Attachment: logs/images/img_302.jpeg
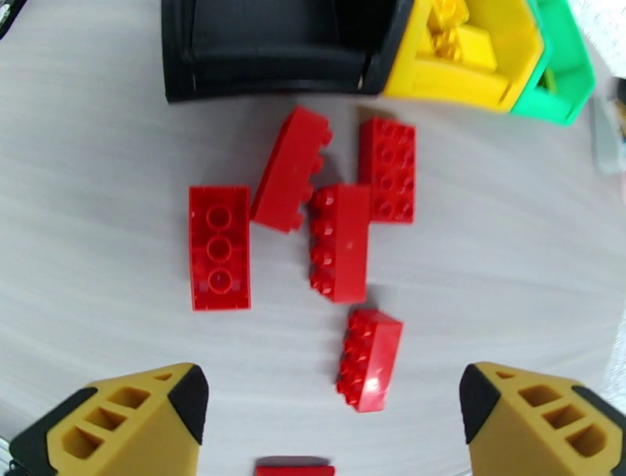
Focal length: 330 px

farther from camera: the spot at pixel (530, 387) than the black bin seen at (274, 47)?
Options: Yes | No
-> No
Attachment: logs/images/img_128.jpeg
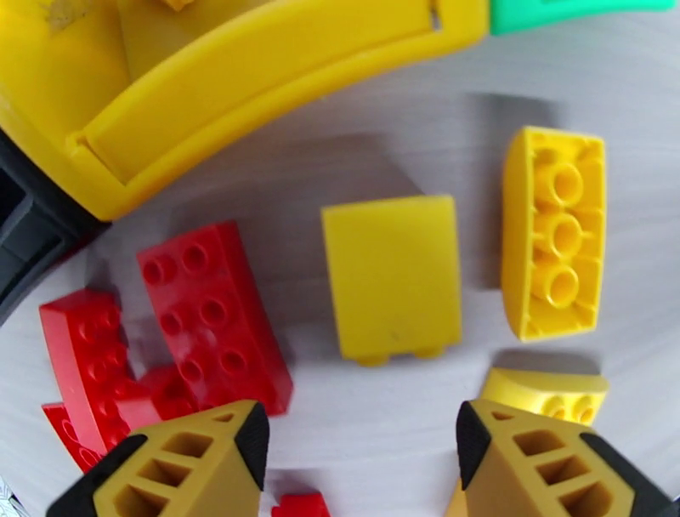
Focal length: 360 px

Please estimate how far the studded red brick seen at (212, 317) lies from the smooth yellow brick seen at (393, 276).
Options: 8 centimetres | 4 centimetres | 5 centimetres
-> 5 centimetres
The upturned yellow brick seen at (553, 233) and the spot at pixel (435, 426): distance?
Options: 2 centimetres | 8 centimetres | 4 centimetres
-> 8 centimetres
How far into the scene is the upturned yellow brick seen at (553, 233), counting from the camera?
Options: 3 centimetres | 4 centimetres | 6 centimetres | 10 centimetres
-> 10 centimetres
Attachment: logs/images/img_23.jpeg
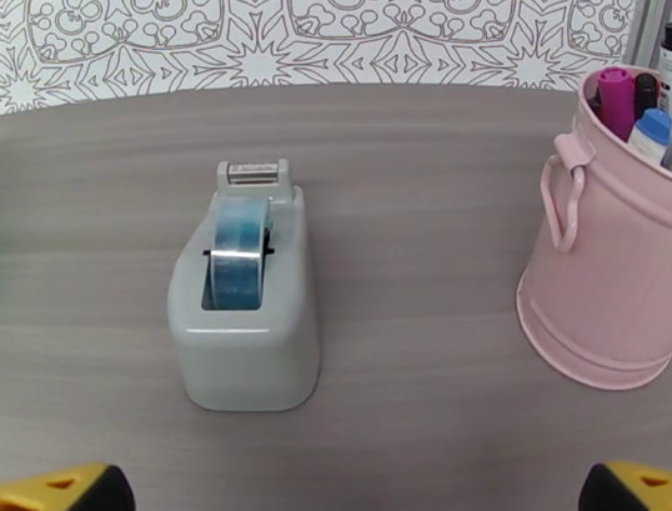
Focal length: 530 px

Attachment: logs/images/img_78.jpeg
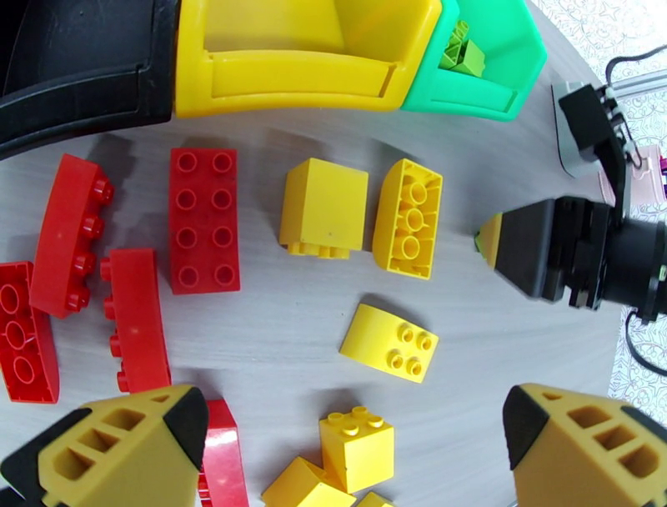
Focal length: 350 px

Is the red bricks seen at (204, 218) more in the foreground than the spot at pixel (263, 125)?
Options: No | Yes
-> Yes
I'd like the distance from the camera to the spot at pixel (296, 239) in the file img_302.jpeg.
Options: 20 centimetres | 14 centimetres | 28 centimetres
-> 20 centimetres
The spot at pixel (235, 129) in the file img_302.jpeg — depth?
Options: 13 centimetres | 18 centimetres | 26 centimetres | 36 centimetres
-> 18 centimetres
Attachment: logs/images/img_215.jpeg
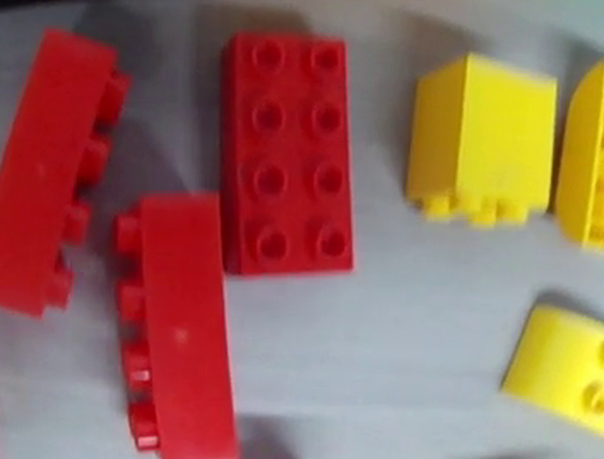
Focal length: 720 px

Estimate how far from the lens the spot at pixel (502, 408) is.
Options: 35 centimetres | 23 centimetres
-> 23 centimetres
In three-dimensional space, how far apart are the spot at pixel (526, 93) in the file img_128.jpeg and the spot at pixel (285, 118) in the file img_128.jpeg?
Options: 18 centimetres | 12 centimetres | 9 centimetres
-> 9 centimetres
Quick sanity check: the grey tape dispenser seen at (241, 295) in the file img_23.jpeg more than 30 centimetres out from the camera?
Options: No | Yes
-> No
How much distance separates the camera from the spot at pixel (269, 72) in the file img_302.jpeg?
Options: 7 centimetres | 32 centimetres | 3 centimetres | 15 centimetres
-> 15 centimetres
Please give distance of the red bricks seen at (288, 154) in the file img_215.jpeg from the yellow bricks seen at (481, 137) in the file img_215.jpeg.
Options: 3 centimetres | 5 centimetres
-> 5 centimetres
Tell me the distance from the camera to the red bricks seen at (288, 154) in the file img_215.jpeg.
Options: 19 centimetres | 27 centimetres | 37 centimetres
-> 19 centimetres
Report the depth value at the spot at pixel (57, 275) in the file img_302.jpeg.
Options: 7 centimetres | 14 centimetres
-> 14 centimetres
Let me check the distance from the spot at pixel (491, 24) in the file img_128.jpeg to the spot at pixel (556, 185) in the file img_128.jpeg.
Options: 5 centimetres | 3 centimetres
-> 5 centimetres
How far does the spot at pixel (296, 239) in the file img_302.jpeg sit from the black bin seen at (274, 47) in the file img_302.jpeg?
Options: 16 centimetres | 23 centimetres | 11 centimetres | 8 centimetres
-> 11 centimetres
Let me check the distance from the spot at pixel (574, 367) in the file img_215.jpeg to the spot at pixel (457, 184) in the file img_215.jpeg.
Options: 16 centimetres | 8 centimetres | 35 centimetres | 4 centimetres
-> 8 centimetres
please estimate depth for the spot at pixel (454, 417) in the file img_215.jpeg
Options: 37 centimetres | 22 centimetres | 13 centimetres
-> 22 centimetres
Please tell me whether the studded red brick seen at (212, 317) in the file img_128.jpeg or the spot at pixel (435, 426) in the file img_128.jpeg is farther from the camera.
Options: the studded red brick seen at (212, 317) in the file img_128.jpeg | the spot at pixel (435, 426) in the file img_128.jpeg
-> the spot at pixel (435, 426) in the file img_128.jpeg
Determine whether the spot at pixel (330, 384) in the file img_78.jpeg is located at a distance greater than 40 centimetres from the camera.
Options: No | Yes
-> No
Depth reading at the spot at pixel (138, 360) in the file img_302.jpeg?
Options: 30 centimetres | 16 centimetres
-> 16 centimetres
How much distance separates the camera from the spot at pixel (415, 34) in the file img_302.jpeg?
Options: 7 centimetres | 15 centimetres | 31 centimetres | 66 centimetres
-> 15 centimetres
